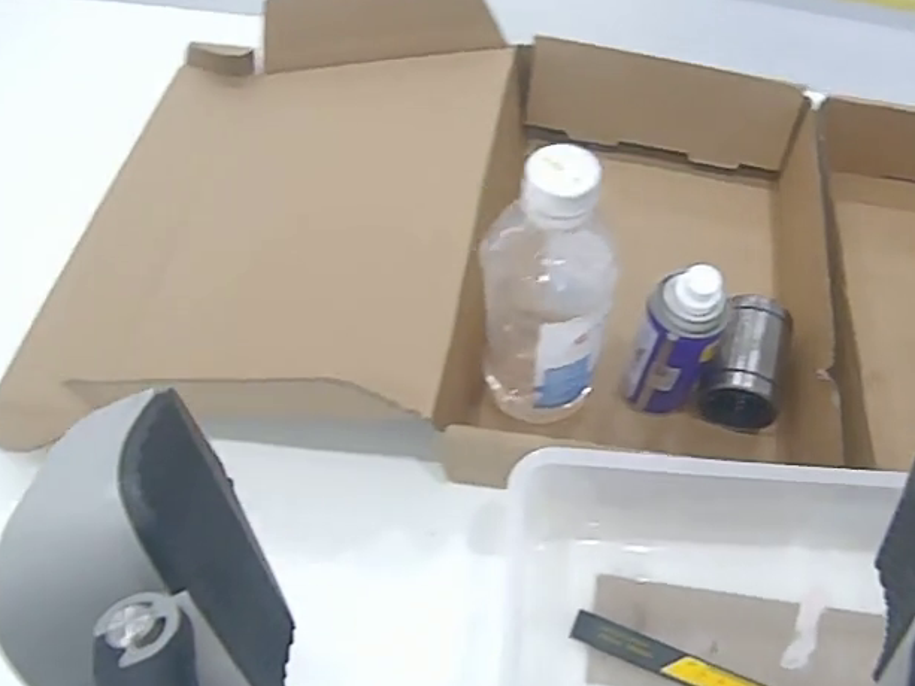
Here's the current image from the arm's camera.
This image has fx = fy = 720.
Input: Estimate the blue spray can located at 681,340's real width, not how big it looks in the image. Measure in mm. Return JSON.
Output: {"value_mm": 43}
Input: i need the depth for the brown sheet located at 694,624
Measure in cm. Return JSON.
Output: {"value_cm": 39.3}
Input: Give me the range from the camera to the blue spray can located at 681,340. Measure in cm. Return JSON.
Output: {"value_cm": 38.0}
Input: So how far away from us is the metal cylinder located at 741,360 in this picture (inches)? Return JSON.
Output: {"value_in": 16.6}
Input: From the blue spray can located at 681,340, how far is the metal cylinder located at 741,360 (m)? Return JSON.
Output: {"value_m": 0.061}
